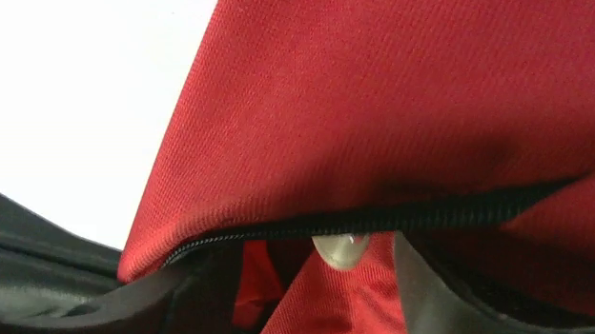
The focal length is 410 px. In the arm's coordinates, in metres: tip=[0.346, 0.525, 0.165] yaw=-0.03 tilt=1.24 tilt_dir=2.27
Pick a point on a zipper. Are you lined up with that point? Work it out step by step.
Zipper: at (490, 207)
Going straight down, the gripper lands at: (319, 234)
Offset right in the picture ≈ 0.067 m
Offset up in the picture ≈ 0.018 m
Picture right, in the arm's axes = (cos(yaw), sin(yaw)) = (cos(-0.03), sin(-0.03)) = (1.000, -0.030)
Picture up, in the arm's axes = (-sin(yaw), cos(yaw)) = (0.030, 1.000)
Move = offset right · picture right + offset up · picture up = 0.067 · (1.000, -0.030) + 0.018 · (0.030, 1.000) = (0.068, 0.016) m
New position = tip + move = (0.346, 0.525) + (0.068, 0.016) = (0.414, 0.541) m
Distance to move = √(0.068² + 0.016²) = 0.070 m
Lined up (within 0.02 m)? 0.070 ≥ 0.02, so no
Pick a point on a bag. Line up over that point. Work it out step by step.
Bag: at (461, 100)
Going straight down, the gripper lands at: (319, 234)
Offset right in the picture ≈ 0.061 m
Offset up in the picture ≈ 0.042 m
Picture right, in the arm's axes = (cos(yaw), sin(yaw)) = (cos(-0.03), sin(-0.03)) = (1.000, -0.030)
Picture up, in the arm's axes = (-sin(yaw), cos(yaw)) = (0.030, 1.000)
Move = offset right · picture right + offset up · picture up = 0.061 · (1.000, -0.030) + 0.042 · (0.030, 1.000) = (0.062, 0.040) m
New position = tip + move = (0.346, 0.525) + (0.062, 0.040) = (0.408, 0.565) m
Distance to move = √(0.062² + 0.040²) = 0.074 m
Already lined up (within 0.02 m)? 0.074 ≥ 0.02, so no
